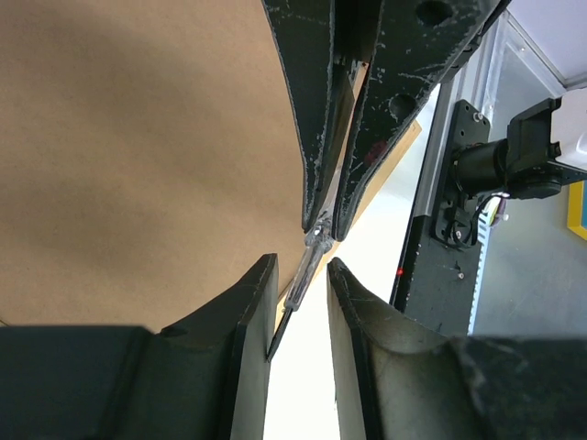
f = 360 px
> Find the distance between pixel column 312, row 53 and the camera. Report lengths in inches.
4 in
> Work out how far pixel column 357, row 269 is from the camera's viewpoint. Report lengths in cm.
38 cm
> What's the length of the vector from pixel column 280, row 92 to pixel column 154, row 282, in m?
0.20 m
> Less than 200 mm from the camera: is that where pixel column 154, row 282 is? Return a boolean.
False
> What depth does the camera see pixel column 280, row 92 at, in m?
0.34 m
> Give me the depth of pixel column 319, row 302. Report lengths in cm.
35 cm
